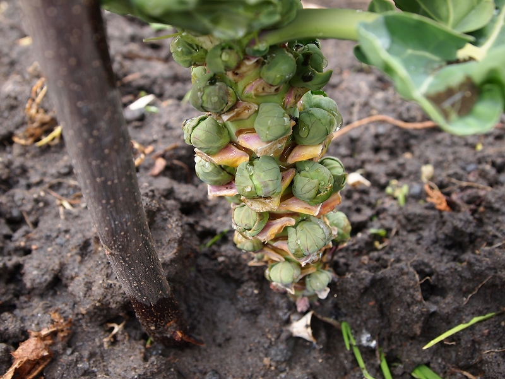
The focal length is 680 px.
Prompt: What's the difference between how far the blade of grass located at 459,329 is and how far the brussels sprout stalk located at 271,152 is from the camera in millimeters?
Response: 99 mm

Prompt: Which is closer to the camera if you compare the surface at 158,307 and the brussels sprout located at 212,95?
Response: the brussels sprout located at 212,95

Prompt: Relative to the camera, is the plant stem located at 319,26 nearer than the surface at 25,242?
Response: yes

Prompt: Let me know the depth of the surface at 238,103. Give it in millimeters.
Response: 395 mm

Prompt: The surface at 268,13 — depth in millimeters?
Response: 340 mm

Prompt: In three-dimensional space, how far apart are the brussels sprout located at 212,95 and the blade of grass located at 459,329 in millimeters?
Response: 267 mm

